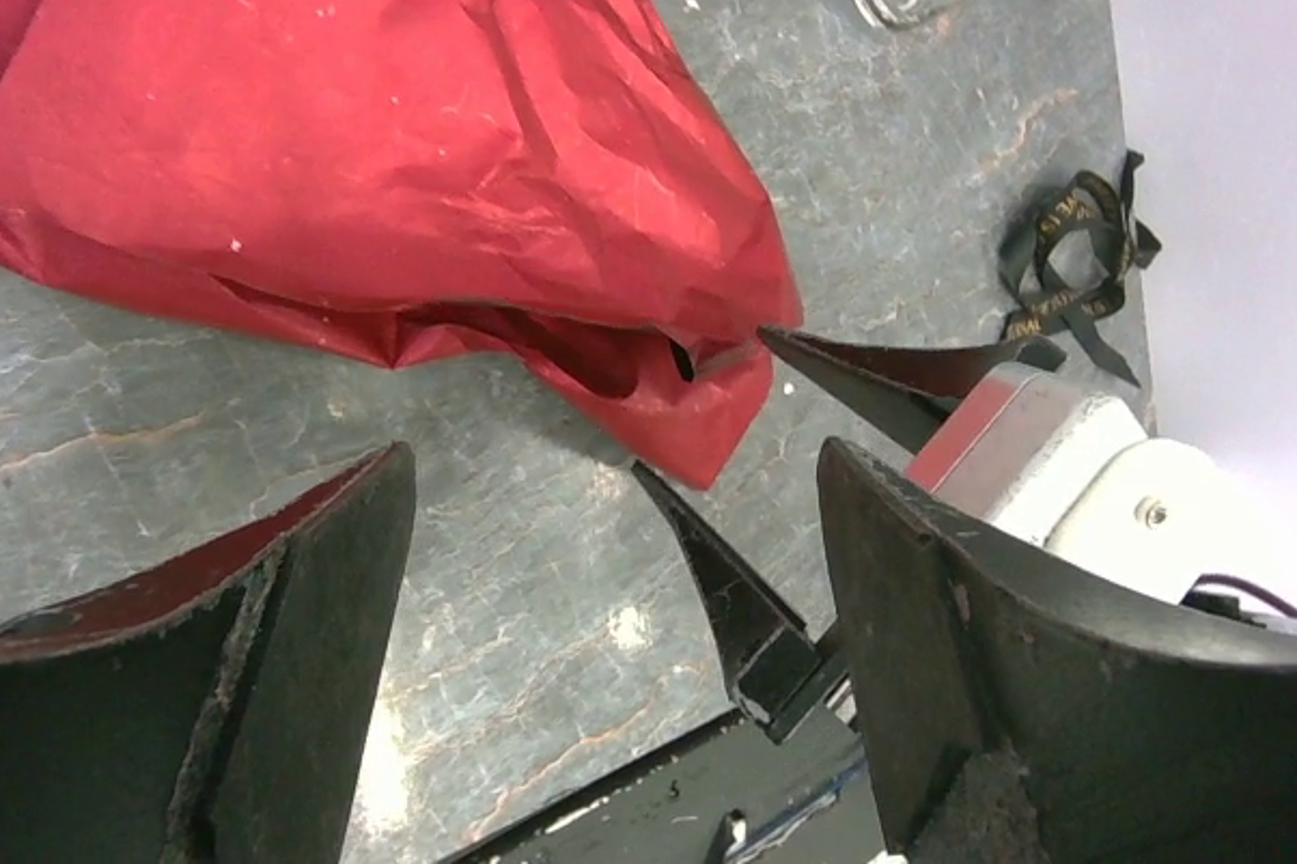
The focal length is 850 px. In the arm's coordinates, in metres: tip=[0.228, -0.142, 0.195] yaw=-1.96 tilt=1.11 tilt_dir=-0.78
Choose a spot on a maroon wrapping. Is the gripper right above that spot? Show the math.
Maroon wrapping: pixel (350, 93)
Where the gripper would land: (306, 447)
Gap right in the image ≈ -0.017 m, ignoring height (the point only appears right of the landing spot because of the viewpoint)
Gap up in the image ≈ 0.096 m
Image right, in the arm's axes = (cos(yaw), sin(yaw)) = (cos(-1.96), sin(-1.96)) = (-0.379, -0.925)
Image up, in the arm's axes = (-sin(yaw), cos(yaw)) = (0.925, -0.379)
Move = gap right · image right + gap up · image up = -0.017 · (-0.379, -0.925) + 0.096 · (0.925, -0.379) = (0.095, -0.021) m
Goal = tip + move = (0.228, -0.142) + (0.095, -0.021) = (0.323, -0.163) m
Length of the move = √(0.095² + (-0.021)²) = 0.097 m
Lined up (within 0.02 m)? 0.097 ≥ 0.02, so no
